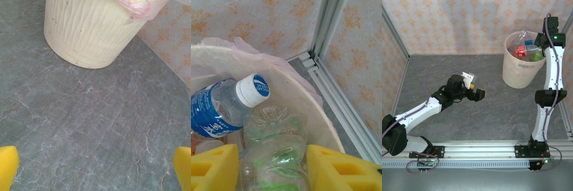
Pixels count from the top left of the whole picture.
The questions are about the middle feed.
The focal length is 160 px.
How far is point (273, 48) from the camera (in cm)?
43.2
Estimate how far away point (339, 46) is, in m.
0.41
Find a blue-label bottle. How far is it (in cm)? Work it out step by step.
Pixel: (216, 107)
Opposite edges: (218, 82), (237, 130)
Apparent size = sqrt((237 - 218)**2 + (130 - 82)**2) = 52 px
Real size ~ 5.5 cm
Depth = focal length * real size / apparent size = 160 * 5.5 / 52 = 16.9 cm
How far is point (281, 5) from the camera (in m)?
0.32
